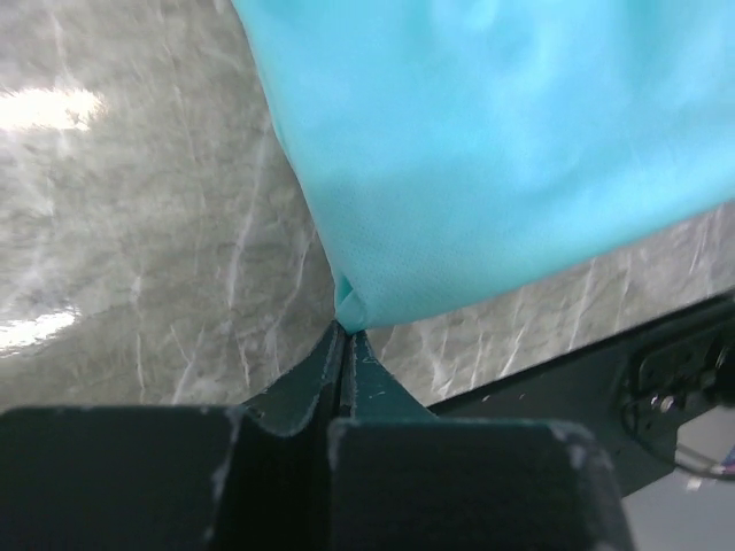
What's the range from the camera to the spot at pixel (76, 263)? A rough figure will do. Say it as you would aloud.

Seven inches

Estimate, in the real 3D scene, the distance from the spot at pixel (250, 158) to the spot at pixel (511, 342). A rough figure will do. Say it as you would aloud.

Seven inches

Can you tell me which is farther away, the spot at pixel (511, 342) or the spot at pixel (610, 385)?

The spot at pixel (610, 385)

Which one is closer to the lens, the spot at pixel (48, 46) or the spot at pixel (411, 450), in this image?

The spot at pixel (411, 450)

How far does the camera sit from the spot at pixel (204, 350)? A rough figure will do. Say it as you would aloud.

Eight inches

Say the depth of the spot at pixel (250, 158). A rough figure will do. Say it as you would aloud.

Seven inches

